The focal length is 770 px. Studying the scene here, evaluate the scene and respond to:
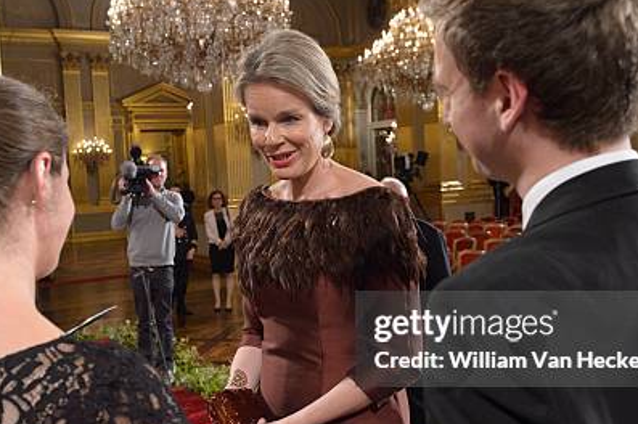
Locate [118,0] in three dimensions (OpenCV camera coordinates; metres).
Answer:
(-2.00, -2.10, 7.57)

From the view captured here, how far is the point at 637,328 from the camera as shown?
2.75 feet

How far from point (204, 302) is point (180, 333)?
2031 mm

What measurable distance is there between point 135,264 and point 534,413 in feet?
18.6

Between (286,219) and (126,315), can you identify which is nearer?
(286,219)

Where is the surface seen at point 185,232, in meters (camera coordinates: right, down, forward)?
(-1.61, 0.24, 9.16)

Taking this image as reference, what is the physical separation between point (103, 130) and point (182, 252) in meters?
7.85

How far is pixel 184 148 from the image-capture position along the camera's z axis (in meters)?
17.7

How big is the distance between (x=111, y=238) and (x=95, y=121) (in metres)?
2.48

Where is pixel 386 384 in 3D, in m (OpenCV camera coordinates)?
(0.16, 0.40, 1.78)

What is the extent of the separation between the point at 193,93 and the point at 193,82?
867 centimetres

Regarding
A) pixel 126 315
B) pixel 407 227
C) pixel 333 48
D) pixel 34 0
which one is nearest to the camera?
pixel 407 227

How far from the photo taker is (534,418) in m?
0.75

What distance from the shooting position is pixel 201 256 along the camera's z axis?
14.4m

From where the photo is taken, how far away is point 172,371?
596cm

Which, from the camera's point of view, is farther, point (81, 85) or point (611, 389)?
point (81, 85)

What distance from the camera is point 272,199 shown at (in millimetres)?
1994

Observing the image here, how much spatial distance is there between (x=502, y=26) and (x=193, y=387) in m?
5.12

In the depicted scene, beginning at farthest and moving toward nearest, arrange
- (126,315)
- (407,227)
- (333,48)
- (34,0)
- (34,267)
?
(333,48) > (34,0) > (126,315) > (407,227) > (34,267)

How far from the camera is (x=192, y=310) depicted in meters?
9.78

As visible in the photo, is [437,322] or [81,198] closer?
[437,322]

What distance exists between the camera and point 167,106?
56.0ft

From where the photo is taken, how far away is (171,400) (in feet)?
3.12
